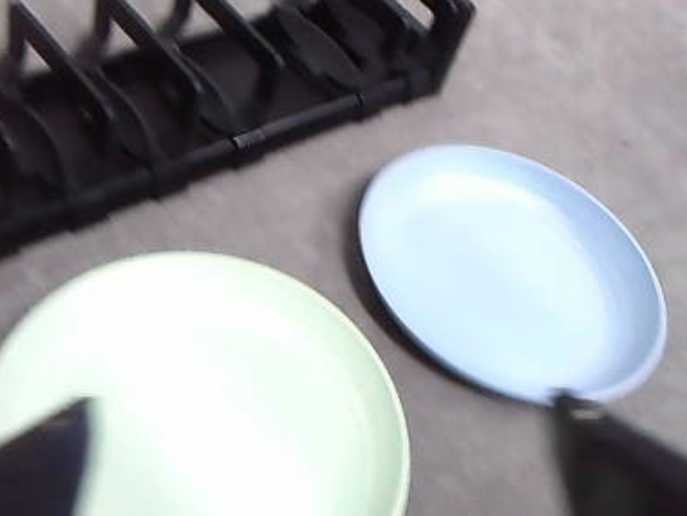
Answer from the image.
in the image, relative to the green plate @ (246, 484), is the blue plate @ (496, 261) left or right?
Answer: right
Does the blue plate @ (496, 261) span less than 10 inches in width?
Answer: yes
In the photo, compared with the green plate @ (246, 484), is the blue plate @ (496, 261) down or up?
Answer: up
